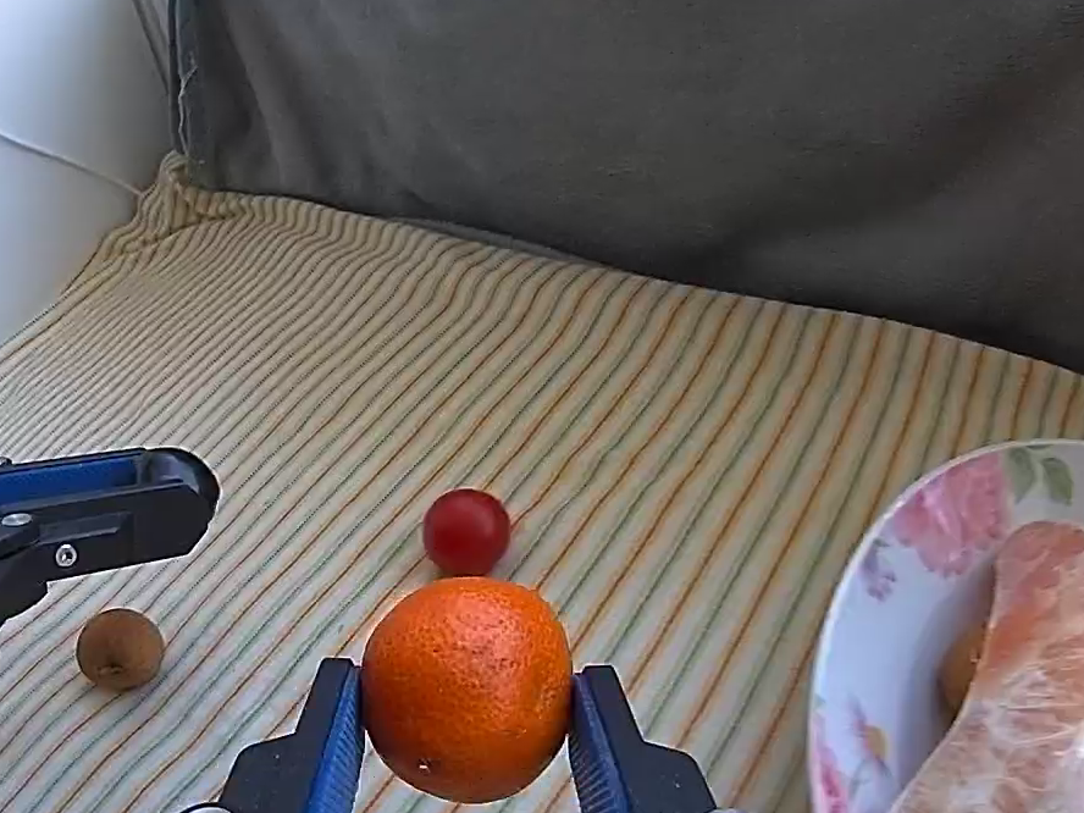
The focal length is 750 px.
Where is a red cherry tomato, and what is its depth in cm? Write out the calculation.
Pixel: (469, 524)
Edge pixels: (422, 532), (509, 532)
Size in the image = 509 - 422 = 87 px
True size: about 2.5 cm
Depth = focal length * true size / size in the image = 750 * 2.5 / 87 = 21.6 cm
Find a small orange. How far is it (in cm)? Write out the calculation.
Pixel: (469, 673)
Edge pixels: (466, 578), (466, 802)
Size in the image = 802 - 578 = 224 px
True size: about 3.5 cm
Depth = focal length * true size / size in the image = 750 * 3.5 / 224 = 11.7 cm
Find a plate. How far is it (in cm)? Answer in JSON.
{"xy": [911, 590], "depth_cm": 15.8}
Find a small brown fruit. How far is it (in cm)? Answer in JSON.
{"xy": [117, 651], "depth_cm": 20.6}
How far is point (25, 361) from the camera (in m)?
0.373
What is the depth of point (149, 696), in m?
0.211
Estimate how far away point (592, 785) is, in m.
0.099
